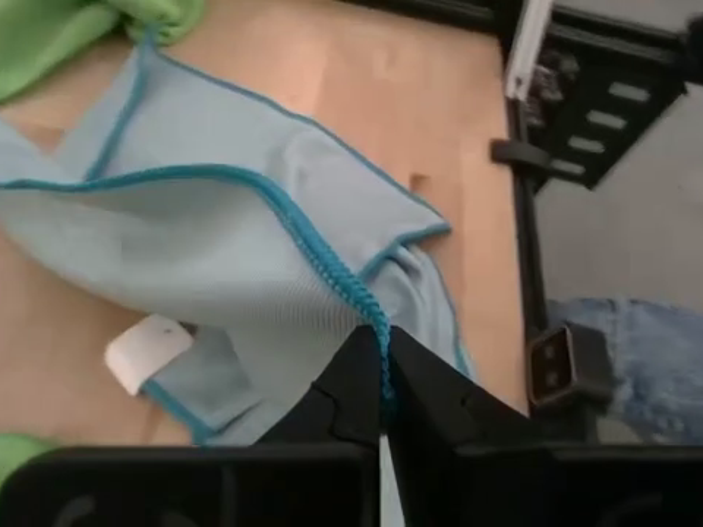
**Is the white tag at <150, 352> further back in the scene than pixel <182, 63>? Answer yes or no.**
no

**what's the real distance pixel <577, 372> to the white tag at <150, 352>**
roughly 25 centimeters

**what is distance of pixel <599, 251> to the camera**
Maybe 149 centimeters.

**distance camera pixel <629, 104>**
It's roughly 59 centimeters from the lens.

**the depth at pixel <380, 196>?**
That's 37 centimeters.

